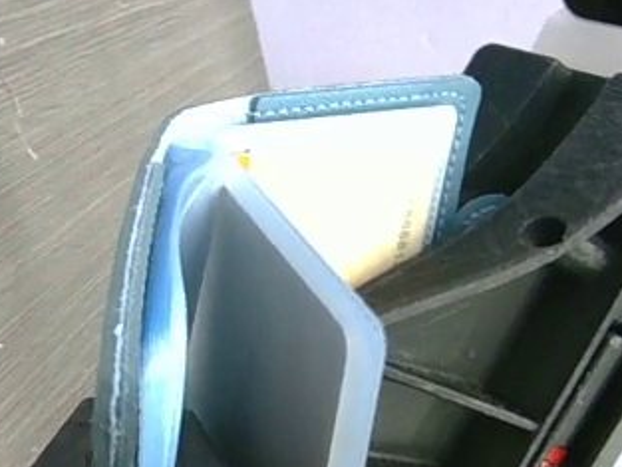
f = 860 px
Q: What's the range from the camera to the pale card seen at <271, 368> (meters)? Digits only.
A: 0.116
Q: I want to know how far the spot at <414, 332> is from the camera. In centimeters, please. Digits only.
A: 18.1
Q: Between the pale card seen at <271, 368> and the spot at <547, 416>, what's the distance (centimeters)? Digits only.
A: 10.0
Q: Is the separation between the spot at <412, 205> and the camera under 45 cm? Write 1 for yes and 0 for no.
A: 1
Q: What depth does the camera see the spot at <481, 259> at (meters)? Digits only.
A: 0.182
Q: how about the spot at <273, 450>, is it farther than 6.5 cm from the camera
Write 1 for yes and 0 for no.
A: 1
